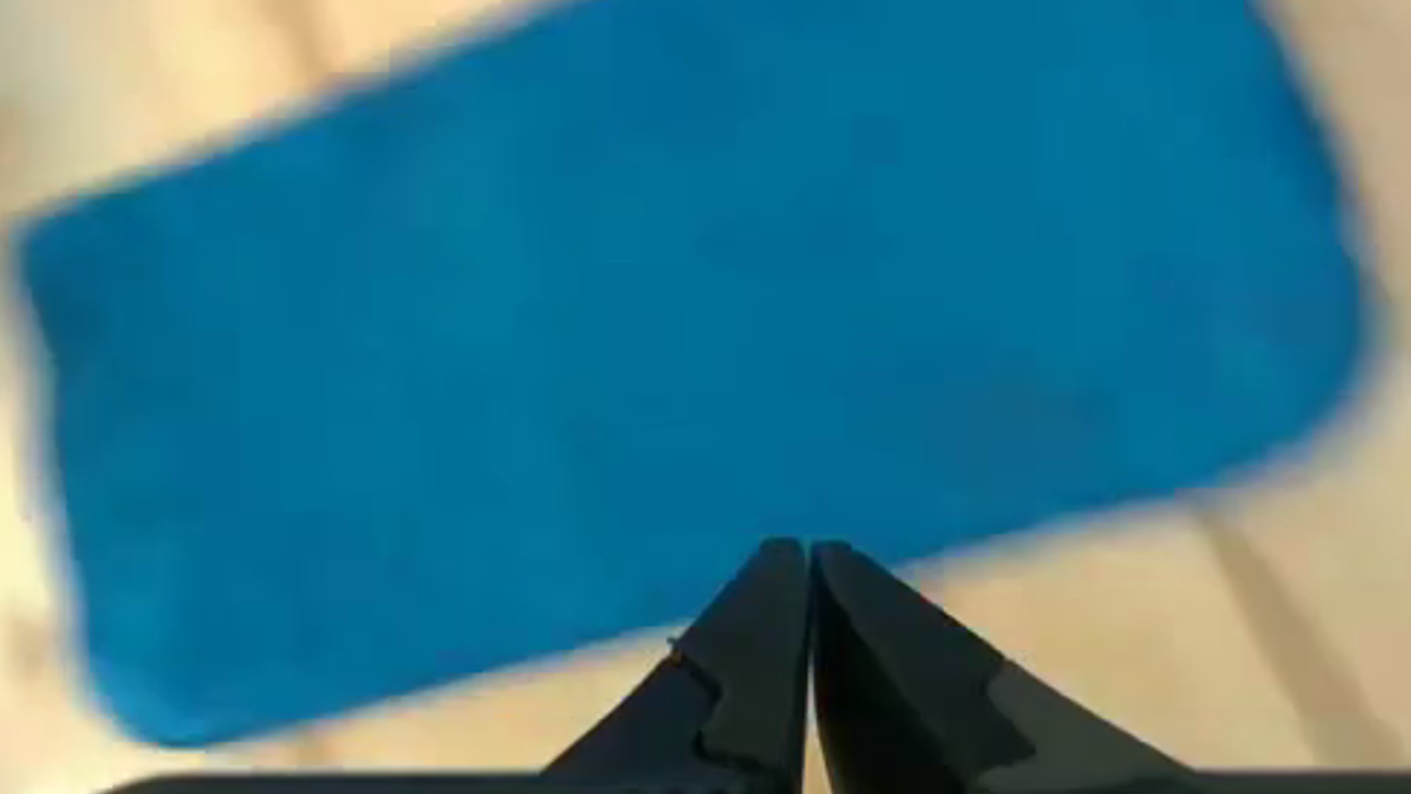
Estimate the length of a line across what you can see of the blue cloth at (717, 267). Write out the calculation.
Physical size ≈ 29.4 cm
Edges: (51, 442), (1308, 113)
Apparent size = √((1308 − 51)² + (442 − 113)²) = 1299 px
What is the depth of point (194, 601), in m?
0.218
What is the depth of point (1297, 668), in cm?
16.2
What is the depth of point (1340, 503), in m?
0.164
